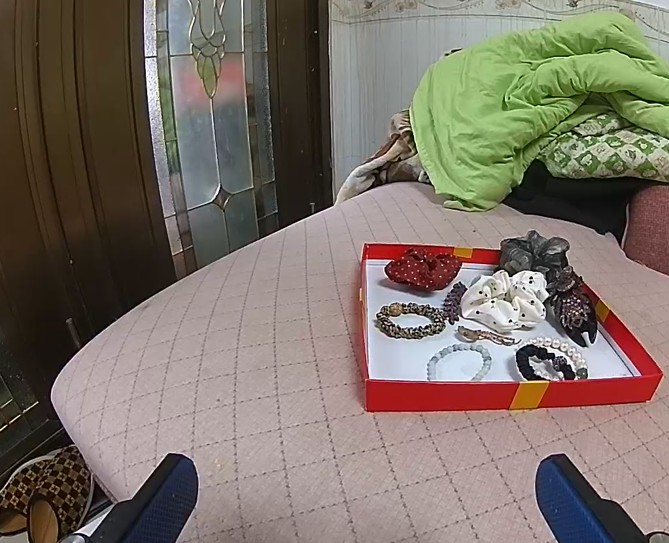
depth of pixel (x=65, y=346)
Answer: Around 68.0 centimeters.
Please give distance of the red tray at (x=501, y=394) from pixel (x=558, y=170).
Answer: Around 60.3 centimeters.
Pixel (x=308, y=381) from pixel (x=390, y=438), distance?
Answer: Around 8.7 centimeters.
Between pixel (x=193, y=448) and pixel (x=658, y=122), which is nearer the lens?
Answer: Pixel (x=193, y=448).
Is pixel (x=558, y=170) further away from the camera than pixel (x=656, y=377)? Write 1 for yes and 0 for no.
Answer: 1
Camera-to-red tray at (x=501, y=394) range?
Answer: Around 26.4 centimeters.
Estimate the camera's range to pixel (x=390, y=438).
Answer: Around 25.6 centimeters.
